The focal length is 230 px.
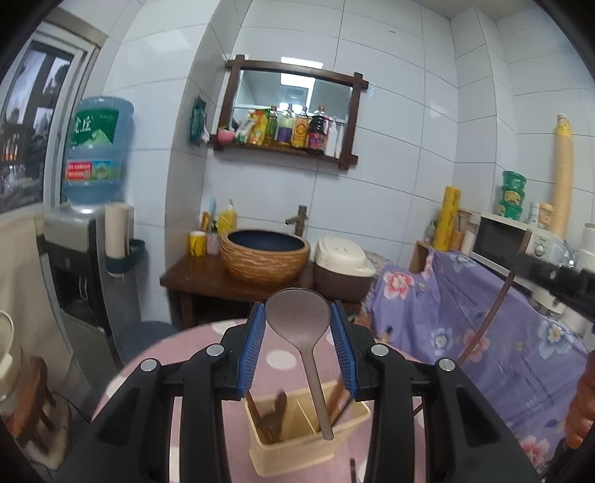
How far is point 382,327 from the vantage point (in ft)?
2.624

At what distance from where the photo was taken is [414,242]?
1.289 metres

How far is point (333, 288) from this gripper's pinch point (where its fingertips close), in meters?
0.688

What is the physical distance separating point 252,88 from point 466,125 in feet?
4.320

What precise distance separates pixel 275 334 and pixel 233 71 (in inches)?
49.57

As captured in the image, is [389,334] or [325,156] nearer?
[389,334]

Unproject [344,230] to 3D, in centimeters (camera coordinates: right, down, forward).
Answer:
(25.8, -10.6, 123.7)

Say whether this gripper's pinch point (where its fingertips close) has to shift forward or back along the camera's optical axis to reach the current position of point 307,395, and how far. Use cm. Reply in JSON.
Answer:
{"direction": "forward", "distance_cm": 12.3}

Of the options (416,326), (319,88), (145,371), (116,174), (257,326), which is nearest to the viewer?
(145,371)

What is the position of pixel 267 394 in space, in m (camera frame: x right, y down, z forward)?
(-0.061, 0.290, 0.389)

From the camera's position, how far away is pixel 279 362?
0.484 m

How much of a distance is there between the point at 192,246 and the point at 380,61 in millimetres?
1500

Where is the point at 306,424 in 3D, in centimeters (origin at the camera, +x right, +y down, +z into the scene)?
(1.2, 25.5, 26.2)

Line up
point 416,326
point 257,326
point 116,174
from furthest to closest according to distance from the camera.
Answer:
point 416,326, point 116,174, point 257,326

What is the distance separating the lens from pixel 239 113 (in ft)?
3.365

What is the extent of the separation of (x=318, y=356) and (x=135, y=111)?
108.7 centimetres

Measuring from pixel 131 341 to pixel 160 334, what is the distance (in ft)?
0.464

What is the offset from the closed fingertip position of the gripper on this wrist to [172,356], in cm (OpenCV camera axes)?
(-28.4, 20.8, 28.8)

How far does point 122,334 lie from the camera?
2.281 feet

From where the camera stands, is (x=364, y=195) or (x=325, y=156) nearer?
(x=325, y=156)

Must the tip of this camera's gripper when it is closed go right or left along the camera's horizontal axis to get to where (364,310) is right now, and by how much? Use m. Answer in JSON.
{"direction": "right", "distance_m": 0.258}

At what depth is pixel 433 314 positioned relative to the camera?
0.883m

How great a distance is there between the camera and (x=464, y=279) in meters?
0.835

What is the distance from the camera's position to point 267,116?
37.85 inches

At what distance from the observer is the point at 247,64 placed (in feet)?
2.941

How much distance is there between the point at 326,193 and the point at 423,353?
0.905 metres

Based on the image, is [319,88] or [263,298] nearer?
[263,298]
